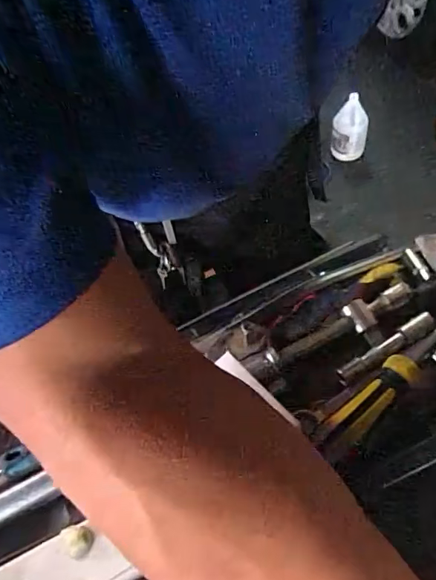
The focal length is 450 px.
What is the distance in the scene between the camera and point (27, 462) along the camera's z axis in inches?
13.92

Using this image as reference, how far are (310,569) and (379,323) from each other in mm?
230

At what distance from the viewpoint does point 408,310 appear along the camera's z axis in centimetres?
36.7

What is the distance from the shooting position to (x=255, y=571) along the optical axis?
0.178 m

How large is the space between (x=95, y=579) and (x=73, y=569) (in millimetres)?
17

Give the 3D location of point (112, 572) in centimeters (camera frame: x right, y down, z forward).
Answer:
(-7.0, 18.9, 29.0)

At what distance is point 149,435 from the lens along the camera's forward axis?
187 mm

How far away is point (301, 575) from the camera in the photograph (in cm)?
17.7

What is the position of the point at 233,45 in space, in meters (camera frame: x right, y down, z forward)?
(0.014, -0.199, 0.378)

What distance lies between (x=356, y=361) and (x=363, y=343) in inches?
0.89

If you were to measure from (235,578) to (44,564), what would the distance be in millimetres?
187

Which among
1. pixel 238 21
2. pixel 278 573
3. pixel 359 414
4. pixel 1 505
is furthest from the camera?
pixel 238 21

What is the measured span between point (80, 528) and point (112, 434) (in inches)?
6.92

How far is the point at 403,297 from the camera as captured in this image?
0.372 meters

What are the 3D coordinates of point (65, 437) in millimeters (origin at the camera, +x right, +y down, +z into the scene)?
(-61, 60, 180)

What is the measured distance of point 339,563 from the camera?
18.6 centimetres

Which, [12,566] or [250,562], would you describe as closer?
[250,562]

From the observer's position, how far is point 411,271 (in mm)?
428

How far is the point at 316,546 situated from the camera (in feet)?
0.605

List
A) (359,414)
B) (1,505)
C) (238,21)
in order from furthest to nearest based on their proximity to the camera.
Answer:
1. (238,21)
2. (1,505)
3. (359,414)

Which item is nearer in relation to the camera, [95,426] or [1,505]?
[95,426]

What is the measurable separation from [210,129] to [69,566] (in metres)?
0.348

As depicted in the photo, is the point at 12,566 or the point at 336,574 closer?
the point at 336,574
